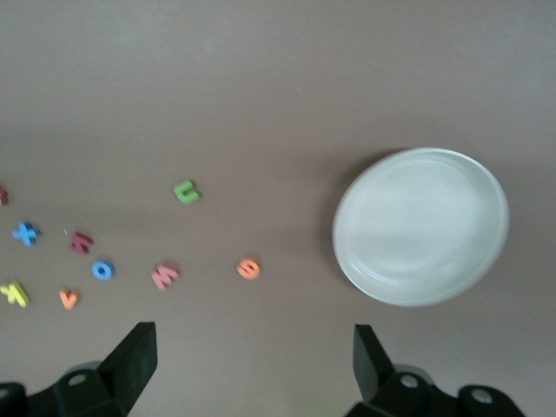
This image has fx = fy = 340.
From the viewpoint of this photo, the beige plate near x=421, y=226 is 408 millimetres away.
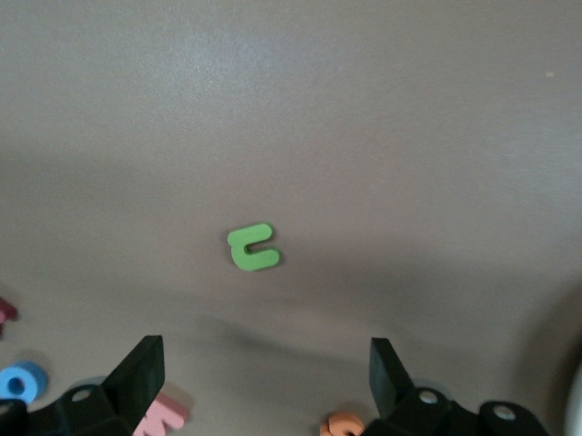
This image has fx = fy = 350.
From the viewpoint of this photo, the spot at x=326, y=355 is 205 millimetres away.
